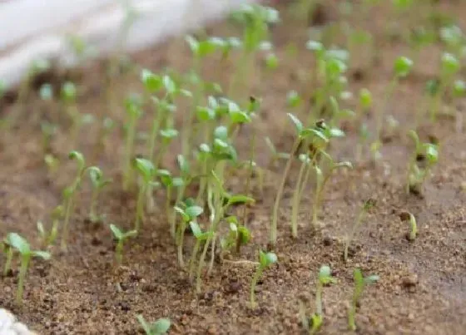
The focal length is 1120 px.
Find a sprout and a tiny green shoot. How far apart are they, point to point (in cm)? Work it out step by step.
Sprout: pixel (286, 171), depth ≈ 37.3 cm
Tiny green shoot: pixel (358, 294), depth ≈ 34.1 cm
Difference in the image plane ≈ 4.3 cm
Depth difference = 37.3 - 34.1 = 3.2 cm
Straight-line distance = sqrt(difference in the image plane^2 + depth difference^2) = sqrt(4.3^2 + 3.2^2) = 5.4 cm
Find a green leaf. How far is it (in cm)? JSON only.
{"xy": [240, 199], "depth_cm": 35.7}
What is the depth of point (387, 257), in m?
0.363
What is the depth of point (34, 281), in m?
0.372
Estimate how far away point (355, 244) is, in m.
0.370
